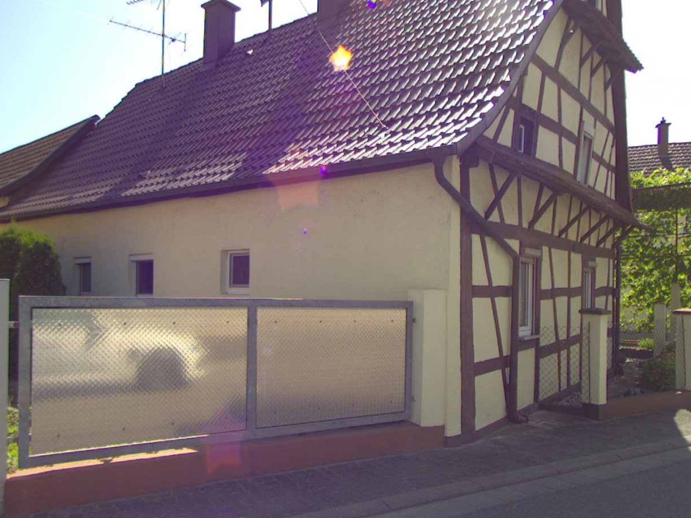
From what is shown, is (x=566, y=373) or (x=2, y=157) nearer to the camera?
(x=566, y=373)

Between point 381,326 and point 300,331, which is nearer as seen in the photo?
point 300,331

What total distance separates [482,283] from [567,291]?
11.3 feet

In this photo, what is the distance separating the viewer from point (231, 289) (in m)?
7.78

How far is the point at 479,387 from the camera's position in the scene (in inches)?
252

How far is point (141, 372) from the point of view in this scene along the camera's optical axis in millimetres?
4121

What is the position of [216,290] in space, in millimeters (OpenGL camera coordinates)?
(-1850, -429, -7820)

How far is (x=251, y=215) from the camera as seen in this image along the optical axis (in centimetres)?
744

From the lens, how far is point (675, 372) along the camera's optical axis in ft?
29.6

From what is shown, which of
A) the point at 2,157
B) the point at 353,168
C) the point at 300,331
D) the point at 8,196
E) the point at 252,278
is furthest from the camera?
the point at 2,157

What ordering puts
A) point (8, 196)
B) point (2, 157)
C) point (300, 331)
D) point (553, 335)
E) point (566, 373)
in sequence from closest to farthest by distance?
point (300, 331), point (553, 335), point (566, 373), point (8, 196), point (2, 157)

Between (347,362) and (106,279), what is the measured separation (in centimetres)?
590

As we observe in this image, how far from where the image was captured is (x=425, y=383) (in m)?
5.73

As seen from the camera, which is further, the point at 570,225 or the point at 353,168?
the point at 570,225

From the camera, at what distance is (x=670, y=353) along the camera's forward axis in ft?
30.0

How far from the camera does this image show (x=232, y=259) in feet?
25.9

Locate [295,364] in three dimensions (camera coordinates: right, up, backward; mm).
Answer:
(-452, -915, -4982)

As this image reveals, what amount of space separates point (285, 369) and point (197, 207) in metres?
3.97

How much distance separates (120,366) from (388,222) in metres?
3.32

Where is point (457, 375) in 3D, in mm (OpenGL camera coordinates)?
(1162, -1177, -5981)

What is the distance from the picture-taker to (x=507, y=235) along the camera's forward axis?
7106mm

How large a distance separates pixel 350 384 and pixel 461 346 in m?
1.46

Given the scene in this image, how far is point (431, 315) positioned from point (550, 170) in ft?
11.8
